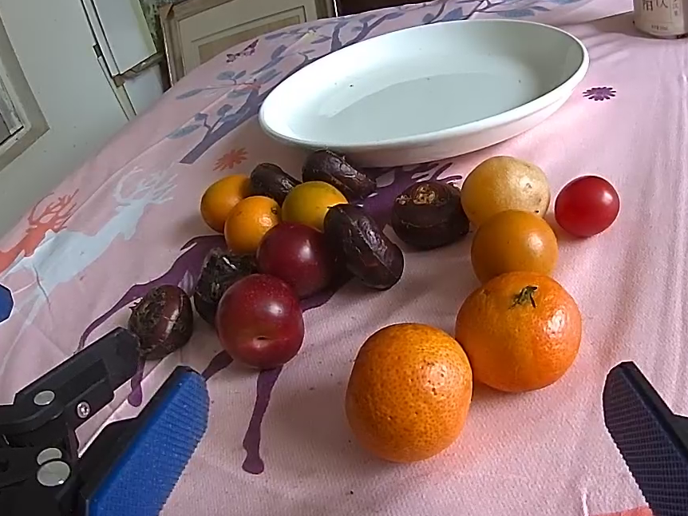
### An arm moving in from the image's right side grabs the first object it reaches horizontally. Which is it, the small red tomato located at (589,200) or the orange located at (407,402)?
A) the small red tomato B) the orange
A) the small red tomato

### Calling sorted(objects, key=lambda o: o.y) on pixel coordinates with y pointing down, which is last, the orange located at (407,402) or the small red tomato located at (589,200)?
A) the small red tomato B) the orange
B) the orange

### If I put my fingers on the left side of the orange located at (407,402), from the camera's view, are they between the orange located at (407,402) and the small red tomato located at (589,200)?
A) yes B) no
B) no

